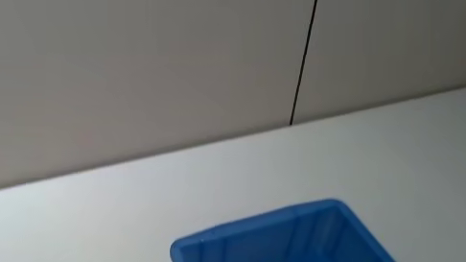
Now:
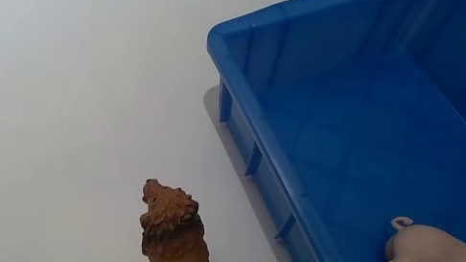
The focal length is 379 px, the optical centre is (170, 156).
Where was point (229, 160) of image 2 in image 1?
out of view
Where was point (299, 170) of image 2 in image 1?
out of view
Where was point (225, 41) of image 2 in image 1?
[182, 252]
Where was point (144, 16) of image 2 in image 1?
[132, 212]
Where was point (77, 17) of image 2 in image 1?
[82, 210]
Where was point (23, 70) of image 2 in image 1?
[37, 251]
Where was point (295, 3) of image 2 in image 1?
[231, 225]
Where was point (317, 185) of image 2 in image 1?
out of view
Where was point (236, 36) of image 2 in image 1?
[190, 247]
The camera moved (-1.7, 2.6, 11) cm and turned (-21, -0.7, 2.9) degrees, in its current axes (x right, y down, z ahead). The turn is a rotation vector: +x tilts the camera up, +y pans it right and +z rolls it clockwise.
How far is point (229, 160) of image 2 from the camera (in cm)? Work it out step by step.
Match in image 1: out of view, so can't triangulate
Depth by eye ≈ 26.1 cm
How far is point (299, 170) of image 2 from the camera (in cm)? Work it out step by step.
Match in image 1: out of view, so can't triangulate
Depth by eye ≈ 24.8 cm
